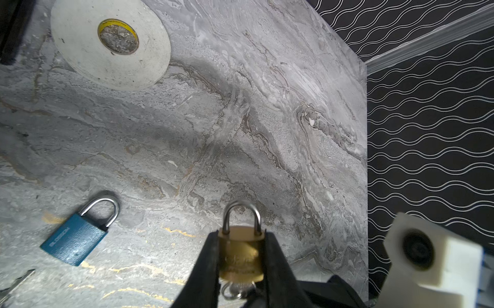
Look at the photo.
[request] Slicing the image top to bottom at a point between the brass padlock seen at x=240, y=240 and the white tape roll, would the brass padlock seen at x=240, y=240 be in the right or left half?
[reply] Right.
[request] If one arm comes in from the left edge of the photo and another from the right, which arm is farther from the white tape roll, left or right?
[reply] Right.
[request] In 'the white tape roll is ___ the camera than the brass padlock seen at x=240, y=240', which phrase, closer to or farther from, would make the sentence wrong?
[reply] Closer to.
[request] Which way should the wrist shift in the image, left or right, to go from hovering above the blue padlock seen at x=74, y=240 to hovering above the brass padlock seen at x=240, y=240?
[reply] Right.
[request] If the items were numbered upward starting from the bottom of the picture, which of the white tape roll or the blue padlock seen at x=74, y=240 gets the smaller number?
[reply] The blue padlock.
